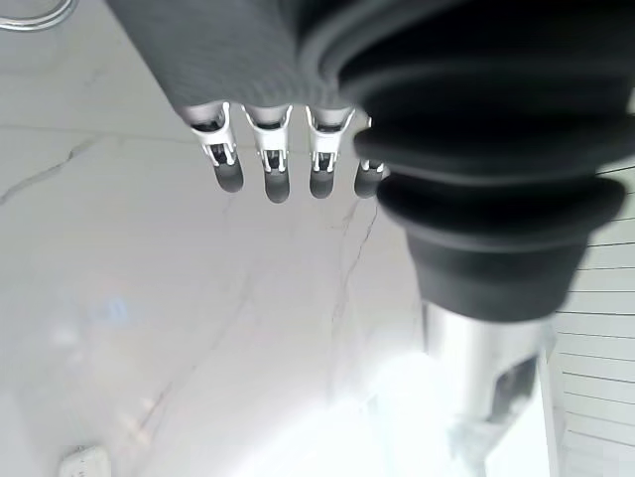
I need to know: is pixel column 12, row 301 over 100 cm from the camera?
No.
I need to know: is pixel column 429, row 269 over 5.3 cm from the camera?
Yes.
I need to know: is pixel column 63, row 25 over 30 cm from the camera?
Yes.
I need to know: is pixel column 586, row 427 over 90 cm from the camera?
Yes.
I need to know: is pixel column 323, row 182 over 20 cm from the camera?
No.
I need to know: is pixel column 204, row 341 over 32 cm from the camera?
Yes.
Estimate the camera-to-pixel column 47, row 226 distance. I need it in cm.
The distance from the camera to pixel column 47, row 226 is 53.0 cm.
